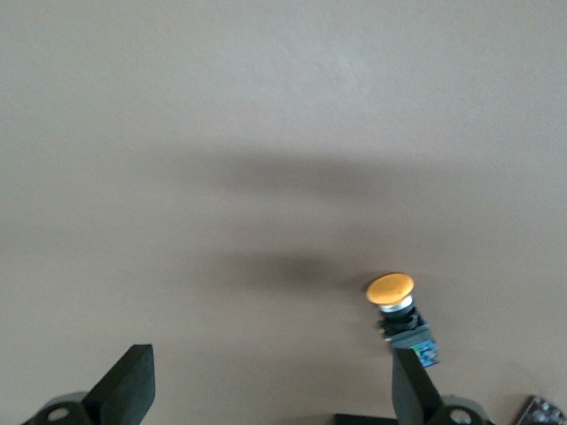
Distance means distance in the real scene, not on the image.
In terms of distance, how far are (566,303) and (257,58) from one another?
338mm

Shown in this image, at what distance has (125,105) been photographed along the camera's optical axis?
33.8 centimetres

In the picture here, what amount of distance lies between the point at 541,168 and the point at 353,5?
0.656 ft

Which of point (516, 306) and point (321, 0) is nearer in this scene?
point (321, 0)

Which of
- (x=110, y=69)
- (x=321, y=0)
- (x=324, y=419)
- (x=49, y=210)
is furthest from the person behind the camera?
(x=324, y=419)

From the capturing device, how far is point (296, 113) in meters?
0.328

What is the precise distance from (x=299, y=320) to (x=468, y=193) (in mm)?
183

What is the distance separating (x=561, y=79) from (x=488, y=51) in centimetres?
6.2

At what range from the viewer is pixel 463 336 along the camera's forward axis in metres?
0.360

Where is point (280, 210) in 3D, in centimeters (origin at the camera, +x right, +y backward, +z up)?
(-0.2, -34.7, 0.2)

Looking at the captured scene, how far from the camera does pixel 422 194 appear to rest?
335 millimetres

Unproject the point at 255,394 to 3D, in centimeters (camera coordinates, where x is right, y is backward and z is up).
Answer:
(-2.6, -38.9, -17.3)

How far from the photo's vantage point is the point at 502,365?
0.363 meters

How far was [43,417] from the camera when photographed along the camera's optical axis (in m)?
0.108

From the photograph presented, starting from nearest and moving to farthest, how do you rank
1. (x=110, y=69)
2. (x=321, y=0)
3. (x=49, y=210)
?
(x=321, y=0) < (x=110, y=69) < (x=49, y=210)

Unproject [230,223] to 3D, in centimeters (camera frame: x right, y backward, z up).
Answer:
(-4.5, -35.3, -0.9)

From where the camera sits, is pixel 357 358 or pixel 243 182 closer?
pixel 243 182

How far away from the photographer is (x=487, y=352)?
1.187 ft

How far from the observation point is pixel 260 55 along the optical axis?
0.320 m

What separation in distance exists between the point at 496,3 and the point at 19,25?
0.372 m

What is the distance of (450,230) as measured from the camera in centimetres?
34.0

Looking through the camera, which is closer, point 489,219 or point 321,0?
point 321,0

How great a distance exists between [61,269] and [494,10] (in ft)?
1.382
